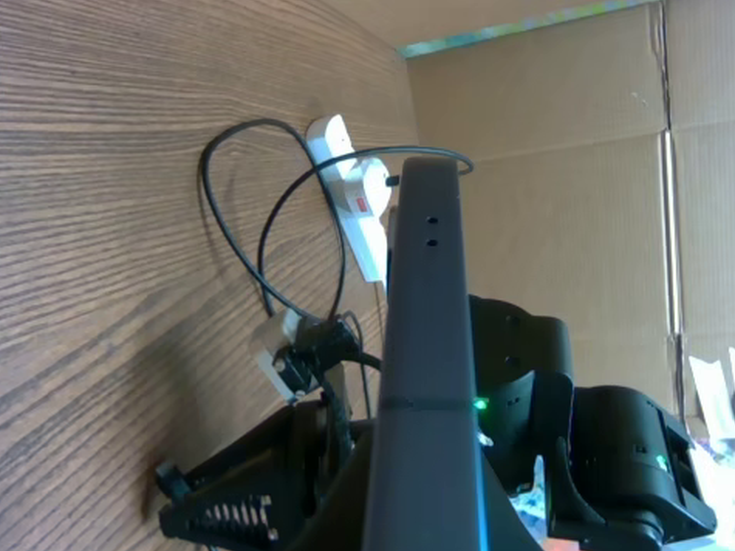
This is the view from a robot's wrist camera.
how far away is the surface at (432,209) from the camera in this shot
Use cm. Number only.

10.9

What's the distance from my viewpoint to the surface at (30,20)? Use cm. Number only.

25.7

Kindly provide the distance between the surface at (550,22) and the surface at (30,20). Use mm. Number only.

866

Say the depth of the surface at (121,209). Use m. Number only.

0.295

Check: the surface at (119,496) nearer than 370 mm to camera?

Yes

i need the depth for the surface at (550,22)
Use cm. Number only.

88.5

